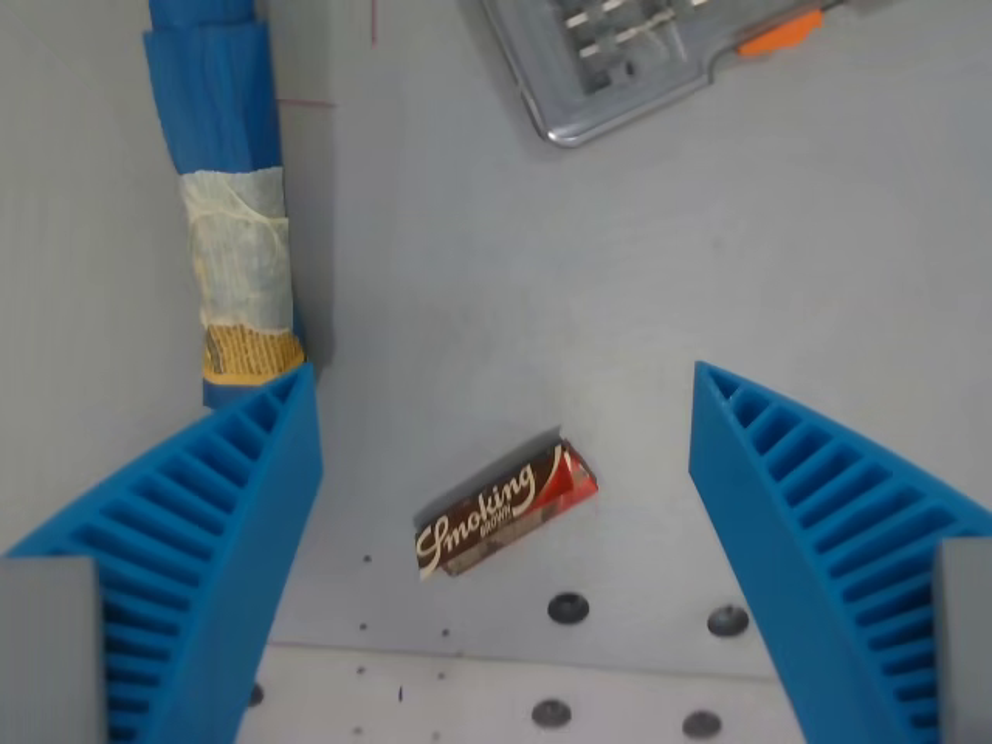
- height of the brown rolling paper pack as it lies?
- Approx. 2.5 centimetres
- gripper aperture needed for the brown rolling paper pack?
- Approx. 2.4 centimetres
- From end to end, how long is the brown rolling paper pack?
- Approx. 7.7 centimetres
